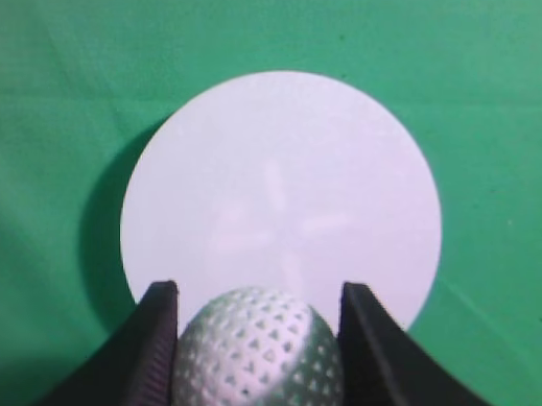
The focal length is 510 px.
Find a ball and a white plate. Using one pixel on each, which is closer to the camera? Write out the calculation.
Ball: at (256, 380), depth ≈ 9.6 cm
White plate: at (280, 176), depth ≈ 18.9 cm
Depths: 9.6 < 18.9
Closer: ball
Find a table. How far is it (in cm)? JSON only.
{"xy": [4, 82], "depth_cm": 20.2}
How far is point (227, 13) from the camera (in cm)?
19.8
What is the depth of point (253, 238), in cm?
19.0
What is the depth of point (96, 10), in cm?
20.1
